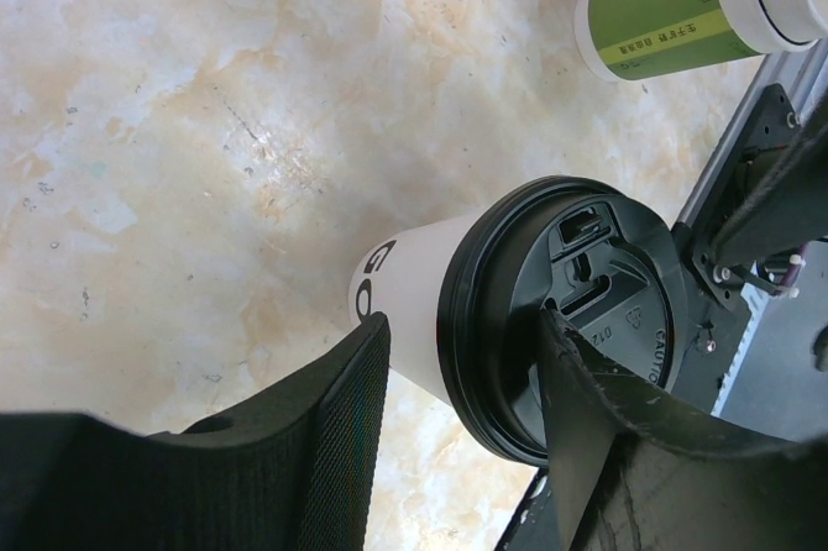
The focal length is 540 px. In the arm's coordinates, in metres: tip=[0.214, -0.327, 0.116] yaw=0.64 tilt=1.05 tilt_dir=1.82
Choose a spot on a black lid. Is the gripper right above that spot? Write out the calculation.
Black lid: pixel (567, 248)
Going straight down, the gripper lands at: (462, 323)
Gap right in the picture ≈ 0.024 m
Gap up in the picture ≈ 0.021 m
Picture right, in the arm's axes = (cos(yaw), sin(yaw)) = (cos(0.64), sin(0.64)) = (0.802, 0.597)
Picture up, in the arm's axes = (-sin(yaw), cos(yaw)) = (-0.597, 0.802)
Move = gap right × picture right + gap up × picture up = 0.024 × (0.802, 0.597) + 0.021 × (-0.597, 0.802) = (0.007, 0.031) m
New position = tip + move = (0.214, -0.327) + (0.007, 0.031) = (0.221, -0.296) m
Distance to move = √(0.007² + 0.031²) = 0.032 m
Lined up (within 0.02 m)? 0.032 ≥ 0.02, so no
